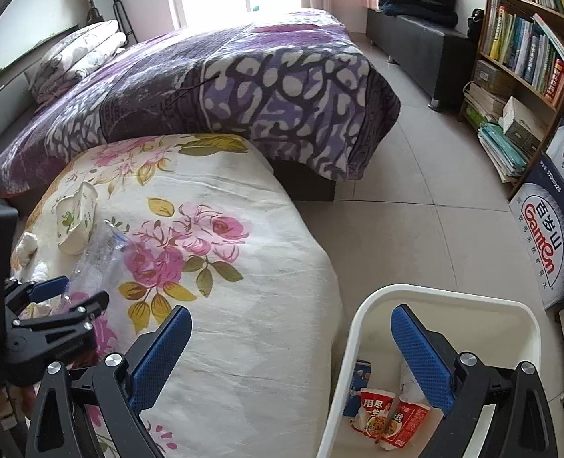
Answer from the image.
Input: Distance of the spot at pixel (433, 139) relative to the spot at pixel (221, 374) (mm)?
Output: 939 mm
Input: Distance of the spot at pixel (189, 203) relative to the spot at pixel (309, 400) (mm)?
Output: 236 mm
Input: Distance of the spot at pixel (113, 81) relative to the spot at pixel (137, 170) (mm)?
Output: 360 mm
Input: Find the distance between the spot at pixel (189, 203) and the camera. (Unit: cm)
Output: 27.2 cm
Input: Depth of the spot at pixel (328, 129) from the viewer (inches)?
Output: 13.8 in
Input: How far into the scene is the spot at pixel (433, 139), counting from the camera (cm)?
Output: 73.6 cm
